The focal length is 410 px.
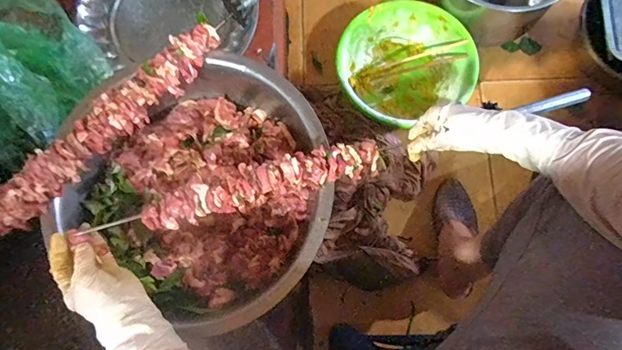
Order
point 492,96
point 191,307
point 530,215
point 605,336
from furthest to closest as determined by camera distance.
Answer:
point 492,96, point 191,307, point 530,215, point 605,336

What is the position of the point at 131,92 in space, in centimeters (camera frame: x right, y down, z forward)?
(-25.2, -11.6, 57.8)

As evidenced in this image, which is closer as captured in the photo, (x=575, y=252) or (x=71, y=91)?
(x=575, y=252)

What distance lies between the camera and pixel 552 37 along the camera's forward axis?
93.4 cm

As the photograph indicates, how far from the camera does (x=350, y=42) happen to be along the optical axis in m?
0.89

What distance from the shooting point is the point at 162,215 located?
51.7 centimetres

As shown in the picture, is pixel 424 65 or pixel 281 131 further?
pixel 424 65

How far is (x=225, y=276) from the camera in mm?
620

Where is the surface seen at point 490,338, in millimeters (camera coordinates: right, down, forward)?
(204, 186, 468)

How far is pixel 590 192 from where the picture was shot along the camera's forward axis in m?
0.43

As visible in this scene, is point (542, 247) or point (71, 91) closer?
point (542, 247)

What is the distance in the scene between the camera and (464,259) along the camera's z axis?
70.8 centimetres

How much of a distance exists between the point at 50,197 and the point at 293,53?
0.59 metres

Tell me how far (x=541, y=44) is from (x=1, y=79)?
1074 mm

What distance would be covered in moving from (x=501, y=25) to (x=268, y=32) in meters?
0.55

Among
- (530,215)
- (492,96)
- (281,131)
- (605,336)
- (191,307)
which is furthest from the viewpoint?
(492,96)

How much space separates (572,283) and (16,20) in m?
0.94

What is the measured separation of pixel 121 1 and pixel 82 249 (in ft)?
1.61

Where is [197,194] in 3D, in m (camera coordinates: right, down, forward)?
(-0.145, 0.025, 0.525)

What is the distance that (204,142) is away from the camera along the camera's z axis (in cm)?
67.9

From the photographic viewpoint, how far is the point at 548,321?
0.45 meters

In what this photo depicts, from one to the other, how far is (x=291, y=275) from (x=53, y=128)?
471 millimetres

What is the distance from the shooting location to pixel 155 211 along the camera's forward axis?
20.28 inches
